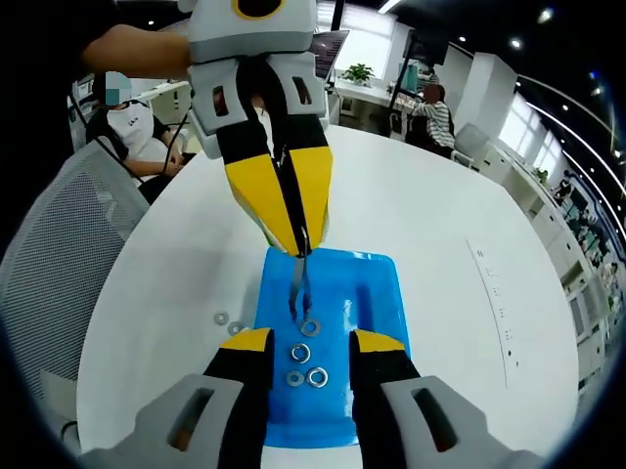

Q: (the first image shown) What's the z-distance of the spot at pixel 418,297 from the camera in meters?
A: 0.231m
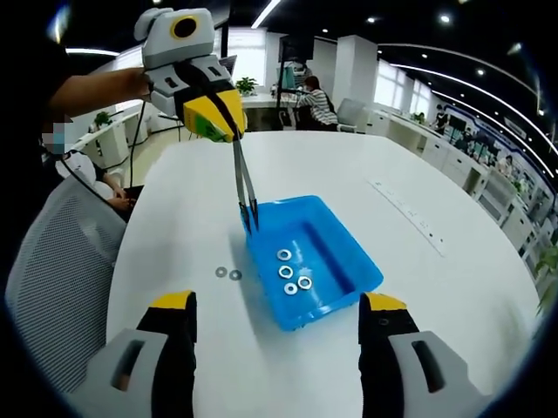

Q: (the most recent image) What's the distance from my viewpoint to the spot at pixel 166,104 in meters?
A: 0.112m
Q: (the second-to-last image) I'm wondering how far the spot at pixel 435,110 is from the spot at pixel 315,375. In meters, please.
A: 2.046m
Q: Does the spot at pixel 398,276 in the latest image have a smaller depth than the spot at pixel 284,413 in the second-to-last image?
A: no
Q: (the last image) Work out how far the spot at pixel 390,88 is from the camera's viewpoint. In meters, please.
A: 3.626m
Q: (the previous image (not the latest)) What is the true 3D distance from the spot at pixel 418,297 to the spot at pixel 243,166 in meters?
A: 0.244m
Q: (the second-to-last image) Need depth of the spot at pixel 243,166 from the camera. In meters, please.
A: 0.081m
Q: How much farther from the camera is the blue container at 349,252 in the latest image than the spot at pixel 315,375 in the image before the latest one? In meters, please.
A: 0.062m
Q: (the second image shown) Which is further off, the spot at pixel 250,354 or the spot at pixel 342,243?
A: the spot at pixel 342,243
